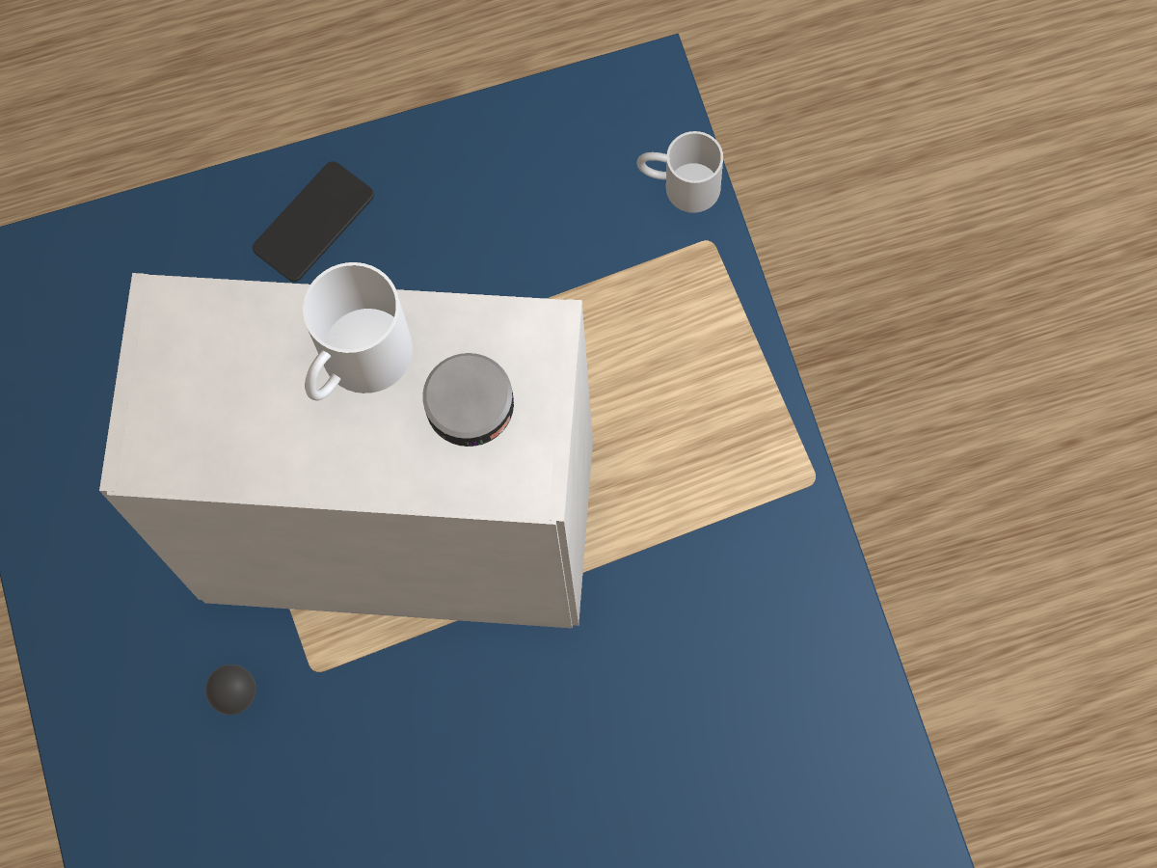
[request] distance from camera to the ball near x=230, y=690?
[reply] ~2.32 metres.
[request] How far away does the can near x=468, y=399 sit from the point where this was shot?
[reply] ~1.95 metres.
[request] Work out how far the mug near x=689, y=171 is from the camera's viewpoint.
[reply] ~2.55 metres.
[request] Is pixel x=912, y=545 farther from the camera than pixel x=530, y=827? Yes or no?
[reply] Yes.
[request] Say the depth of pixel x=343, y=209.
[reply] ~2.54 metres.
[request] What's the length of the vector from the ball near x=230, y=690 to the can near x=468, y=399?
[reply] ~0.57 metres.
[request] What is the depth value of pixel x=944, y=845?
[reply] ~2.30 metres.
